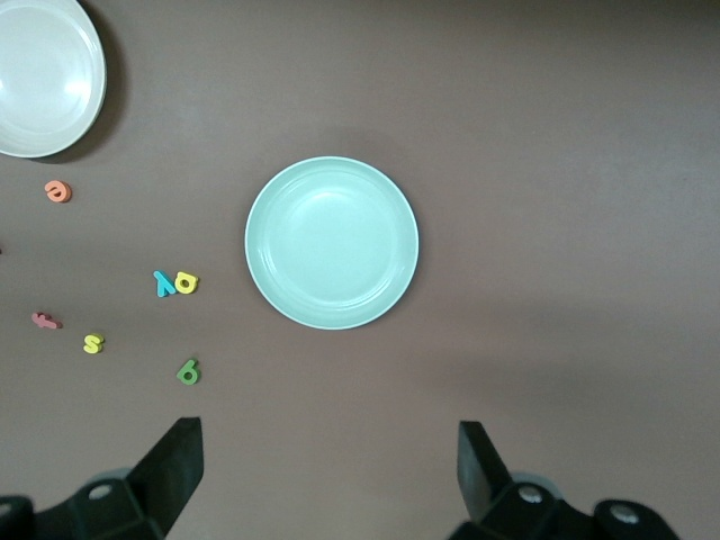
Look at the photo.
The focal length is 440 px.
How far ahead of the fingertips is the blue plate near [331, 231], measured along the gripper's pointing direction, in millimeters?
361mm.
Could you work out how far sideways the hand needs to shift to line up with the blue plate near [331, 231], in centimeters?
Left 2.3cm.
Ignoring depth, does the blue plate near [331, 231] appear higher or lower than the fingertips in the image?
Higher.
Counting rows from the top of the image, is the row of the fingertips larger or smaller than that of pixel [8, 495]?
Smaller.
